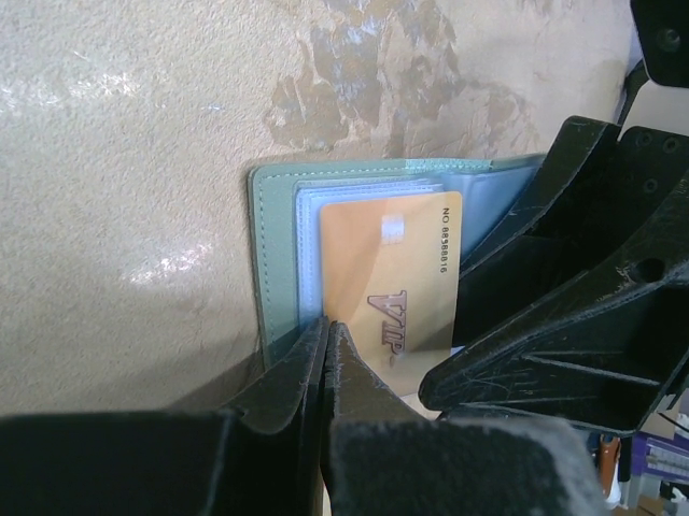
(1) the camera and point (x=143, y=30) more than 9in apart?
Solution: Nope.
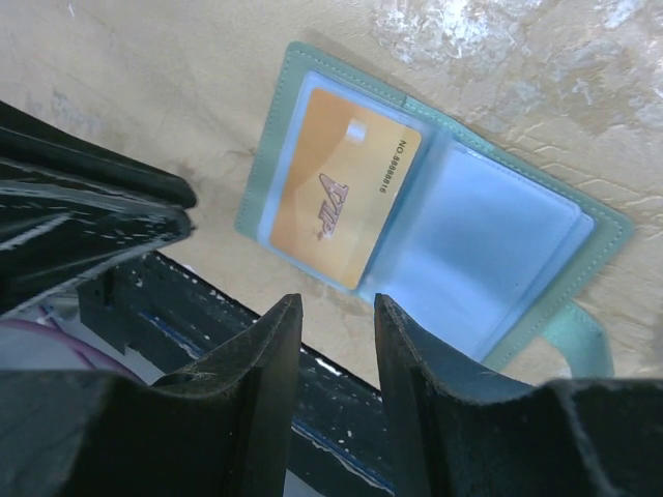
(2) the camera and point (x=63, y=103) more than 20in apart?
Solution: Nope.
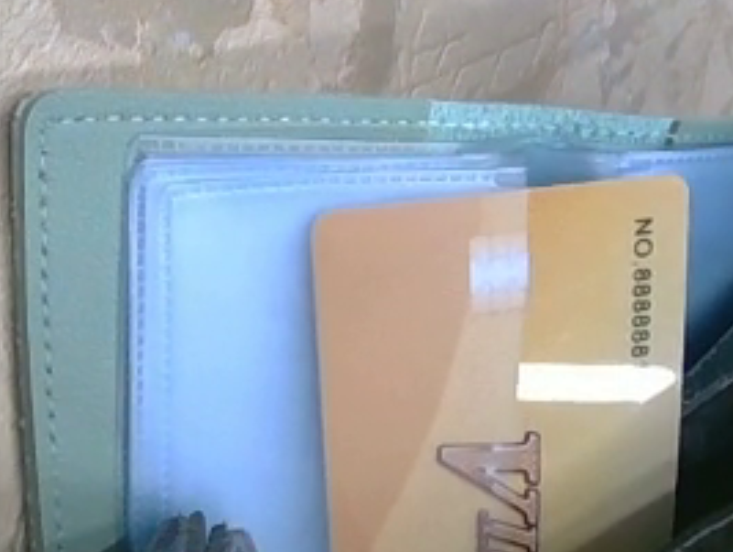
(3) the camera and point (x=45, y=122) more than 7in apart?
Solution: Nope.
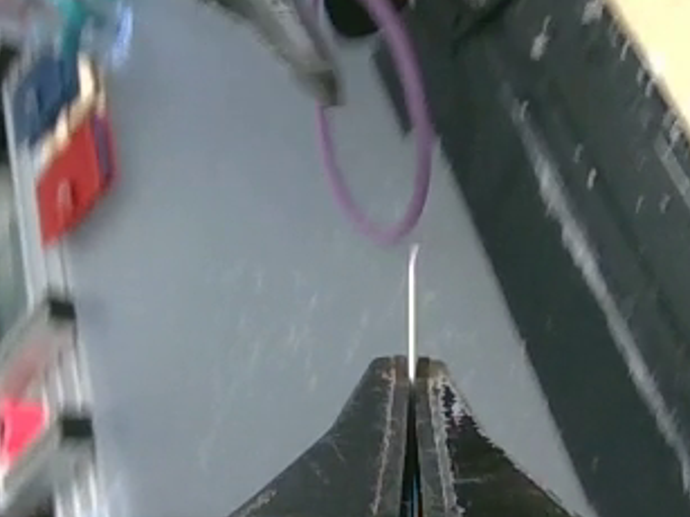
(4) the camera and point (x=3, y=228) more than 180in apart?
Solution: Nope.
